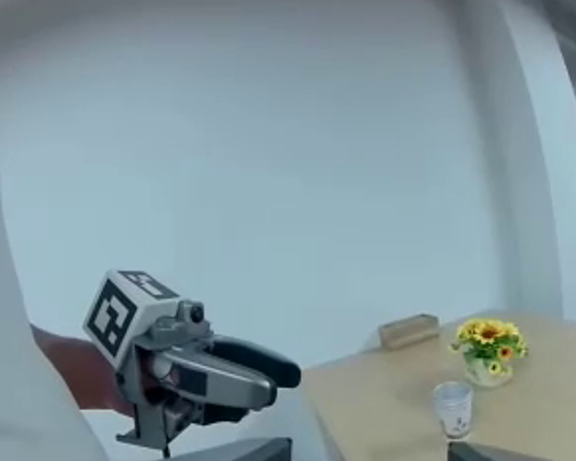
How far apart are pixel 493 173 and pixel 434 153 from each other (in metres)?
0.383

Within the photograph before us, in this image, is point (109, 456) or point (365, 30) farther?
point (365, 30)

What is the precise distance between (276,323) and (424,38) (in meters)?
1.543

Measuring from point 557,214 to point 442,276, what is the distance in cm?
66.5

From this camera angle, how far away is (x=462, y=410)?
398mm

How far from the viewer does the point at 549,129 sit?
3.699 ft

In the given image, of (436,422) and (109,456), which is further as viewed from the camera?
(109,456)

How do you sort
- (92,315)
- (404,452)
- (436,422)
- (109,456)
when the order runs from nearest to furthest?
(92,315)
(404,452)
(436,422)
(109,456)

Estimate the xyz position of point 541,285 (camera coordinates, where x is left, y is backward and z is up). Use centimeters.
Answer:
(-126.4, -114.4, -22.9)

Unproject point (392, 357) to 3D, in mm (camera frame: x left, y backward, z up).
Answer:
(-363, -946, -447)

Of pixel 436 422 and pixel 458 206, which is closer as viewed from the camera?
pixel 436 422

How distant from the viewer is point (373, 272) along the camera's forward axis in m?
1.147

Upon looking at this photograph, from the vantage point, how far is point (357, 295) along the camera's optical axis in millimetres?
1122

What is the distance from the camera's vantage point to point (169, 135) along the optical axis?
1.111 metres

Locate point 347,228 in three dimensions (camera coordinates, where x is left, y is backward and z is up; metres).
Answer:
(-0.227, -1.155, 0.011)

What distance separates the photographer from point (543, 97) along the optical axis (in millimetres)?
1148

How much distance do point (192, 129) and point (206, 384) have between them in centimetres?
106.1

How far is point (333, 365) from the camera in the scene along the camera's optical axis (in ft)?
3.328

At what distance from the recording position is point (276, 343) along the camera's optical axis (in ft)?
3.449

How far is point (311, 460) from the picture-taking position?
3.206ft

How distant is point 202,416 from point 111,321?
13.0cm

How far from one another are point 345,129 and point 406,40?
0.640m

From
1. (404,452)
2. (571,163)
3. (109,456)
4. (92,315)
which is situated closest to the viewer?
(92,315)
